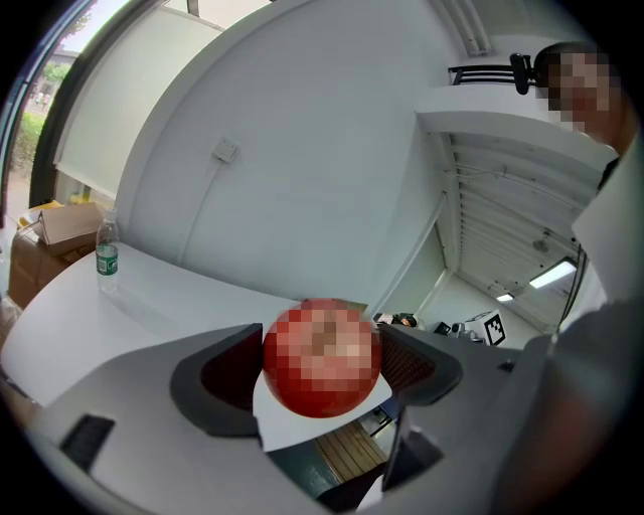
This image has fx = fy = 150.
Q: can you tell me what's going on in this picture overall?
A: a wide, curved view of a white-walled room shows a round red object between the dark jaws of a gripper. there's a pale table with a plastic bottle on the left, near a window and some cardboard. a person with a blurred-out face is leaning in at the upper right.
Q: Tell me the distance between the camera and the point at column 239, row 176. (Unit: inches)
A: 21.1 inches
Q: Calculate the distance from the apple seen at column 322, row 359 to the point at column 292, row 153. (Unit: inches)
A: 29.5 inches
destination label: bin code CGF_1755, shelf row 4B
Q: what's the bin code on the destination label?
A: CGF_1755
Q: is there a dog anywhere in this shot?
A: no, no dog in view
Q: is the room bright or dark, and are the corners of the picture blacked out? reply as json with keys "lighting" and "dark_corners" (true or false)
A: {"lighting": "bright", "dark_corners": true}
